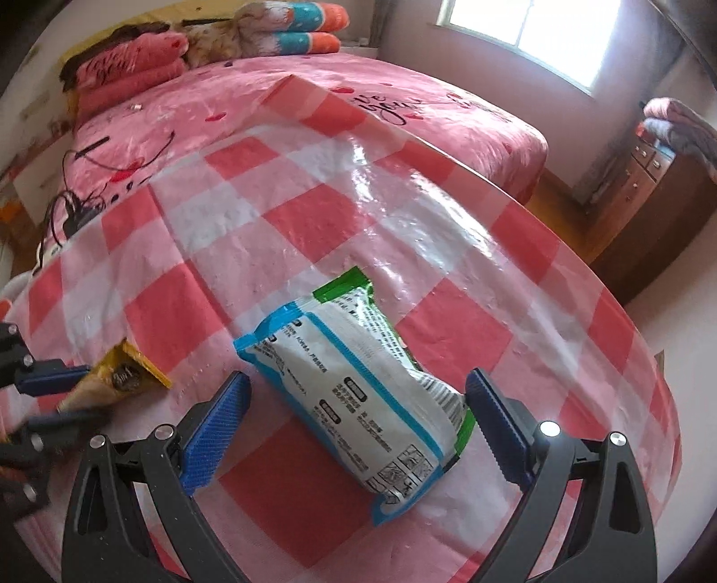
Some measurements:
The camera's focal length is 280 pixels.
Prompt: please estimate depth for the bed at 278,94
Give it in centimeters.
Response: Its depth is about 24.9 cm.

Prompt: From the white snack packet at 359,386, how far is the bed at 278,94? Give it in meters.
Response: Around 0.325 m, point to point.

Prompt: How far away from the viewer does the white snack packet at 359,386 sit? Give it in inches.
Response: Looks like 3.6 in.

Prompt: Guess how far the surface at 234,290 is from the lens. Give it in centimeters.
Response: Roughly 13.9 cm.

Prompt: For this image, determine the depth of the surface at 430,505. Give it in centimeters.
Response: The camera is 9.5 cm from the surface at 430,505.

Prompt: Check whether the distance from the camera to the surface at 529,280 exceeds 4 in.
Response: Yes

